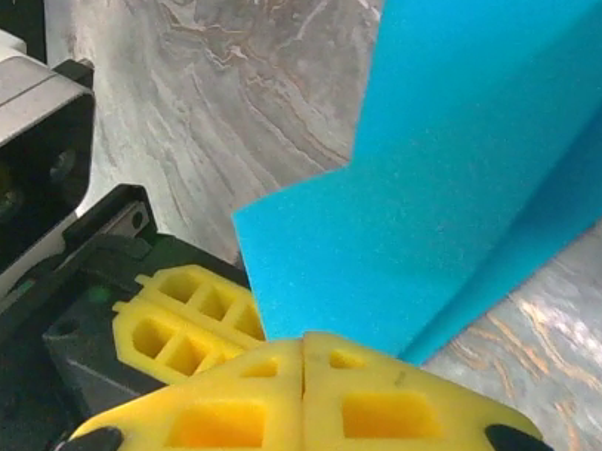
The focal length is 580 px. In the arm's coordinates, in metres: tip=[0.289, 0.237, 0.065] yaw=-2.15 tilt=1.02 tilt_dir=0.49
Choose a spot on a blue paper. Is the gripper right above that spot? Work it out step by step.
Blue paper: at (577, 12)
Where the gripper would land: (495, 306)
Error right in the picture ~ 0.020 m
Error up in the picture ~ 0.059 m
Picture right, in the arm's axes = (cos(yaw), sin(yaw)) = (cos(-2.15), sin(-2.15)) = (-0.547, -0.837)
Picture up, in the arm's axes = (-sin(yaw), cos(yaw)) = (0.837, -0.547)
Move = error right * picture right + error up * picture up = 0.020 * (-0.547, -0.837) + 0.059 * (0.837, -0.547) = (0.038, -0.049) m
Target = tip + move = (0.289, 0.237) + (0.038, -0.049) = (0.327, 0.188) m
Length of the move = sqrt(0.038**2 + (-0.049)**2) = 0.062 m
Lined up (within 0.02 m)? 0.062 >= 0.02, so no
